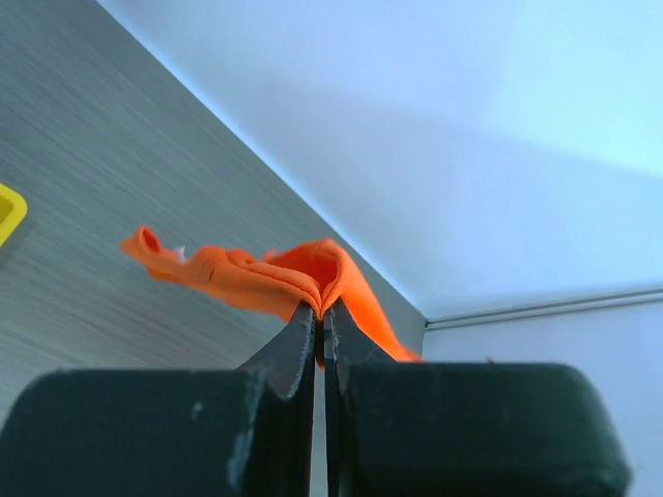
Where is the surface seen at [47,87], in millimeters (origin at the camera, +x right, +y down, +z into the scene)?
(-377, -216, 531)

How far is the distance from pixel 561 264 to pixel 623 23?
51.1cm

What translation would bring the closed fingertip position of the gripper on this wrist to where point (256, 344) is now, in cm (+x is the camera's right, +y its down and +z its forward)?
(-12.6, 14.0, 54.0)

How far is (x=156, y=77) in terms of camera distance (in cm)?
66.3

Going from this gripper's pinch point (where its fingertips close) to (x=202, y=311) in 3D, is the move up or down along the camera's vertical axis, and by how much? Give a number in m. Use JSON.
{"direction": "down", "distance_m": 0.075}

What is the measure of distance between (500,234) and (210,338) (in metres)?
0.61

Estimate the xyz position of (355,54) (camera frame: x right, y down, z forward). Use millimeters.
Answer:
(36, -300, 617)

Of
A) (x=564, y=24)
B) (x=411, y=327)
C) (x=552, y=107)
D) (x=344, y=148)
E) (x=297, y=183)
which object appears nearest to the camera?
(x=564, y=24)

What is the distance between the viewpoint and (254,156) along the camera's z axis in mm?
788

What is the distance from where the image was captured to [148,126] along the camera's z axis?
630mm

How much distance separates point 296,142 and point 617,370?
2.667 ft

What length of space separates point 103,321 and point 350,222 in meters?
0.55

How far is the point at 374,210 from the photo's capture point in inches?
34.60

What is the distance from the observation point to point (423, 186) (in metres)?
0.80

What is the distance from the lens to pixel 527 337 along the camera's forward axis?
1010 millimetres

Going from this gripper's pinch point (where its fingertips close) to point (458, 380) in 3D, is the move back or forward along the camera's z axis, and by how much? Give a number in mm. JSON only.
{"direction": "back", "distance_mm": 116}

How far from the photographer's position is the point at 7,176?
1.558 feet

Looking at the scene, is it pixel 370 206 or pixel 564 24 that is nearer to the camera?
pixel 564 24

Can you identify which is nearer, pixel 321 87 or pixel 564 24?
pixel 564 24

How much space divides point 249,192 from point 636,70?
0.62 metres

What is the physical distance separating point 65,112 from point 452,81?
1.808 feet

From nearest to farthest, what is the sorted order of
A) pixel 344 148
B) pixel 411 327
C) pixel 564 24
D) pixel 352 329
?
pixel 352 329
pixel 564 24
pixel 344 148
pixel 411 327

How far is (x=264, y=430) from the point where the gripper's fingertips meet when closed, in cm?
11.1

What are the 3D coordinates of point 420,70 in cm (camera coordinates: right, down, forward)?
(13.3, -27.4, 61.5)

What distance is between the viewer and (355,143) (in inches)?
29.47

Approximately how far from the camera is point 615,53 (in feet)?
1.76
